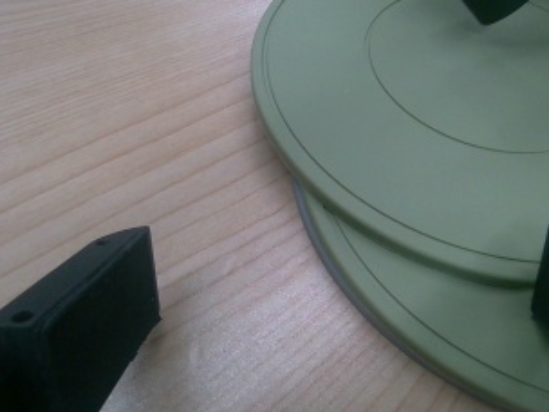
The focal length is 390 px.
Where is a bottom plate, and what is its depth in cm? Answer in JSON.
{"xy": [454, 320], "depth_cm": 9.4}
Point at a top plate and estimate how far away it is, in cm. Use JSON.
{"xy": [470, 132], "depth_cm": 10.5}
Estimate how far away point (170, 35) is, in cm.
15.7
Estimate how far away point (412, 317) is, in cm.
9.4
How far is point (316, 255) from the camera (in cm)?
11.3
